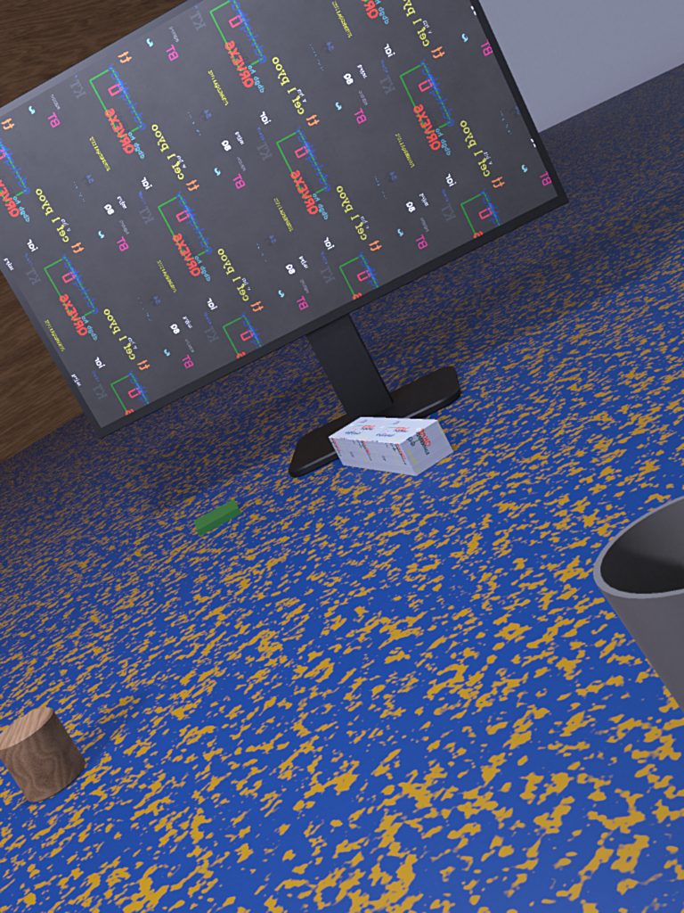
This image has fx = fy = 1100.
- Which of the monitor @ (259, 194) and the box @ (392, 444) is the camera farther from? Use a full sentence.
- Ranking the monitor @ (259, 194) and the box @ (392, 444) by depth, the farther comes out as the monitor.
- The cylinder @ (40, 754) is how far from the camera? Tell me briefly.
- From the lens, the cylinder @ (40, 754) is about 0.8 m away.
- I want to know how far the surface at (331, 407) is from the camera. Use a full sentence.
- The z-distance from the camera to the surface at (331, 407) is 1.6 m.
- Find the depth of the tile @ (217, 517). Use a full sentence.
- Seen from the camera, the tile @ (217, 517) lies at a depth of 1.2 m.
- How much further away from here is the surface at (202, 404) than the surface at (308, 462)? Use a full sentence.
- The surface at (202, 404) is more remote from the camera than the surface at (308, 462) by 1.0 m.
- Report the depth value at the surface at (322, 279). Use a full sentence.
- The range from the camera to the surface at (322, 279) is 1.3 m.
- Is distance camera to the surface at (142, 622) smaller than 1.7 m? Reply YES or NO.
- YES.
